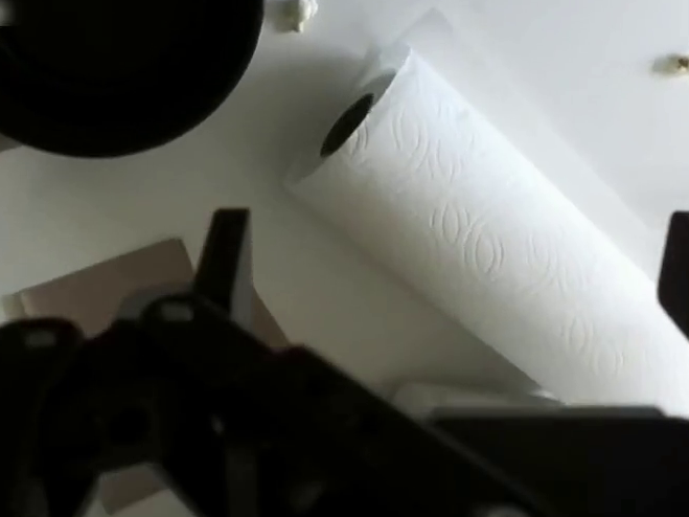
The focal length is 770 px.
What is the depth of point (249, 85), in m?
0.48
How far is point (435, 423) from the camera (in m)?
0.10
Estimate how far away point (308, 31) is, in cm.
48.1
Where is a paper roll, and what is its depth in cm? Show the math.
Position in the image: (523, 248)
Endpoints: (464, 325), (567, 199)
Apparent size = √((567 - 464)² + (325 - 199)²) = 163 px
Real size ≈ 9.9 cm
Distance from the camera = focal length × real size / apparent size = 770 × 9.9 / 163 = 46.8 cm
